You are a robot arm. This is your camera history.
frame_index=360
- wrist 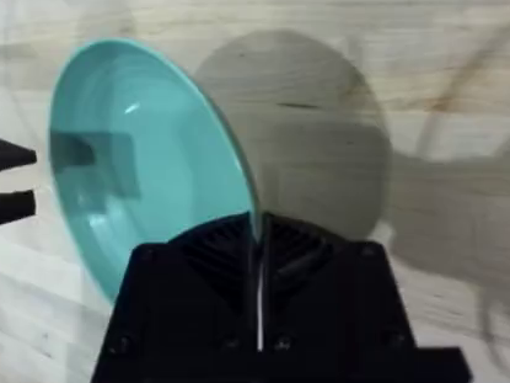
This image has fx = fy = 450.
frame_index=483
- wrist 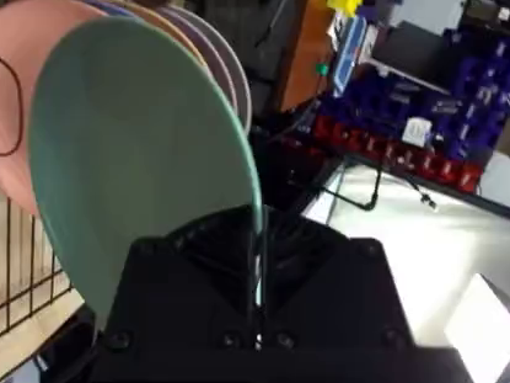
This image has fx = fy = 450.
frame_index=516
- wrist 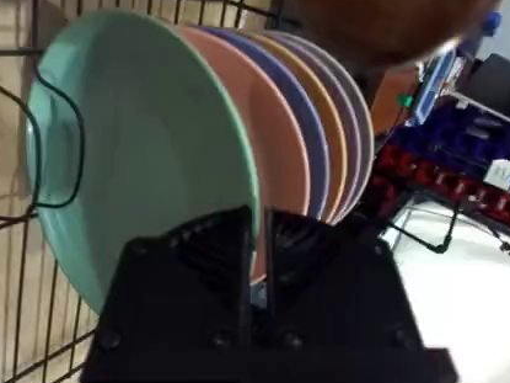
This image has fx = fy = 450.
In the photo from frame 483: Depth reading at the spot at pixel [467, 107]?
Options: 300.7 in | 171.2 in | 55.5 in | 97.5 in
171.2 in
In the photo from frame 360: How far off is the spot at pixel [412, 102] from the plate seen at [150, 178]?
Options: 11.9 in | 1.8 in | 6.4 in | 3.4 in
6.4 in
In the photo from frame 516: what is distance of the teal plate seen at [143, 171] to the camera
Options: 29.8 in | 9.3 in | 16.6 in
9.3 in
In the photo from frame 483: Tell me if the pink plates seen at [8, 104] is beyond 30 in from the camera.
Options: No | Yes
No
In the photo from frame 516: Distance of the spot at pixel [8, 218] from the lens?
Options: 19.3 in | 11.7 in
11.7 in
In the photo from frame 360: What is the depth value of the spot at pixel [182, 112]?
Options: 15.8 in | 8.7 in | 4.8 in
8.7 in
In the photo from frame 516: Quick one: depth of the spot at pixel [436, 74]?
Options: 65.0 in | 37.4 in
65.0 in
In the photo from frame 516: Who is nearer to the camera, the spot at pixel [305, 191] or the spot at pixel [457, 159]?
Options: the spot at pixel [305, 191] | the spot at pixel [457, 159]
the spot at pixel [305, 191]
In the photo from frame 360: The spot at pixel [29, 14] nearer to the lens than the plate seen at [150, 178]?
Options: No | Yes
No
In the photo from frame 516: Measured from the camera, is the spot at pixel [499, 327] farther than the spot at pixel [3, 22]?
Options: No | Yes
Yes
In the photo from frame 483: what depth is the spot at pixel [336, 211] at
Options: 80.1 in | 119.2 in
119.2 in
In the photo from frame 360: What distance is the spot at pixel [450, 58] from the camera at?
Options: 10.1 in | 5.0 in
10.1 in
